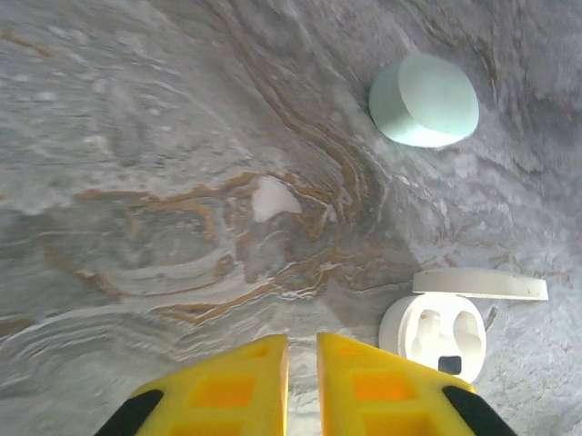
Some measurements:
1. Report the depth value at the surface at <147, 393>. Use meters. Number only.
0.062
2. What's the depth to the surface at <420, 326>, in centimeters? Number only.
15.9
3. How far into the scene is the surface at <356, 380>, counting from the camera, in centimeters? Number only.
6.9
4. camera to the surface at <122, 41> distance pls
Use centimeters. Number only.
12.3
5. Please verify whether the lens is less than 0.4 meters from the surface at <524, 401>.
yes
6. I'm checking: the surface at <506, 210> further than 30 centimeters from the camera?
no
